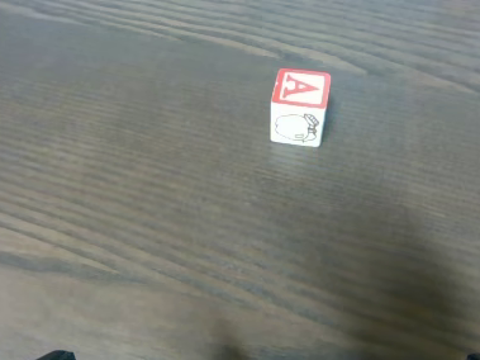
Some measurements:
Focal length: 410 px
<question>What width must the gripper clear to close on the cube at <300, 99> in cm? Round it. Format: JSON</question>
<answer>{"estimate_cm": 3}</answer>
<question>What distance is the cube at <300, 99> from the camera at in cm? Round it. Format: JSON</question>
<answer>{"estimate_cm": 22}</answer>
